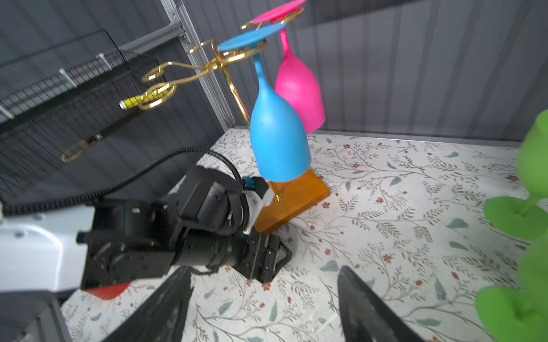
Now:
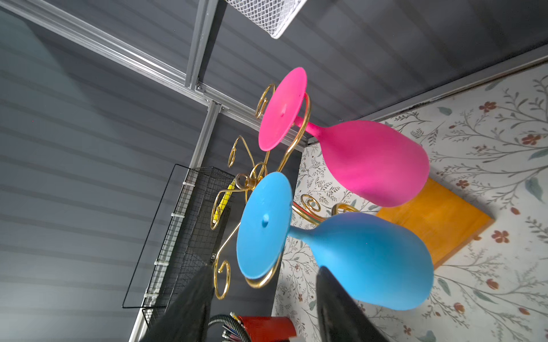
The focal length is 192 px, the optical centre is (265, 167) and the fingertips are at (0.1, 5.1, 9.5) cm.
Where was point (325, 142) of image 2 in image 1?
[287, 61]
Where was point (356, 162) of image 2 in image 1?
[297, 82]
